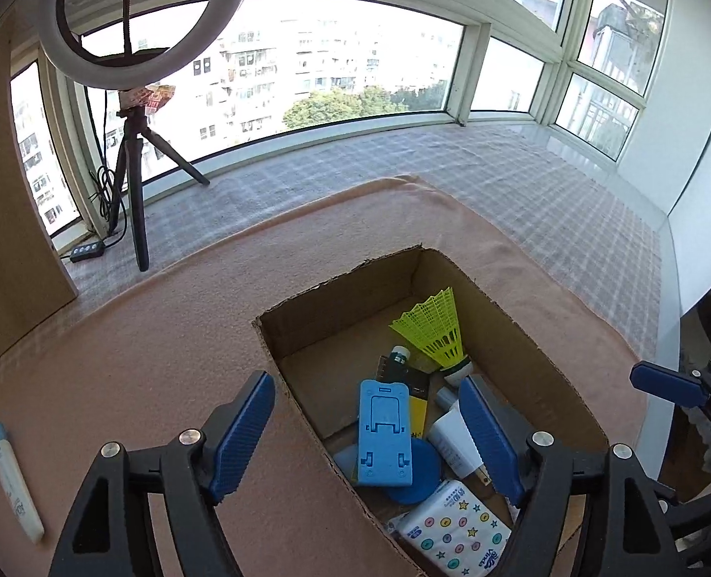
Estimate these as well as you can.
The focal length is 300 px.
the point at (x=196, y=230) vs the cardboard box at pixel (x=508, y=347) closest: the cardboard box at pixel (x=508, y=347)
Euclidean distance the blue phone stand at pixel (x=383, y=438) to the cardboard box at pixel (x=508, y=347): 13cm
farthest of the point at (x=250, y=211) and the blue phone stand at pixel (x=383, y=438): the point at (x=250, y=211)
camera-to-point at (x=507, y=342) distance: 23cm
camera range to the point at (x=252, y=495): 18cm
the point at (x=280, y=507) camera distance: 18cm
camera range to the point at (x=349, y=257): 34cm
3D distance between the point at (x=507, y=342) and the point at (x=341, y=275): 15cm
